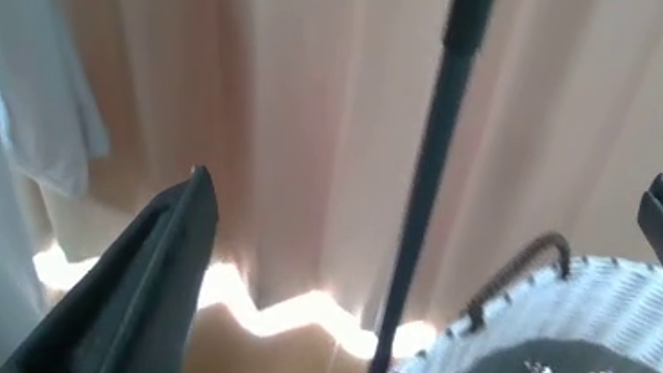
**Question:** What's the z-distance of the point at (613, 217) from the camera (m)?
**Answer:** Around 0.787 m.

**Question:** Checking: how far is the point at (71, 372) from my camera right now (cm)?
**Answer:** Around 10.7 cm.

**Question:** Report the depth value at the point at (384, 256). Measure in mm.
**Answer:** Around 931 mm.

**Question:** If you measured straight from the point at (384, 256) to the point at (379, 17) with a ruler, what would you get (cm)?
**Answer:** Around 39.2 cm.

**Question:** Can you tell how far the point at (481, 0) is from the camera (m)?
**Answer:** Around 0.345 m.

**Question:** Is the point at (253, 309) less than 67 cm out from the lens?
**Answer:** Nope.

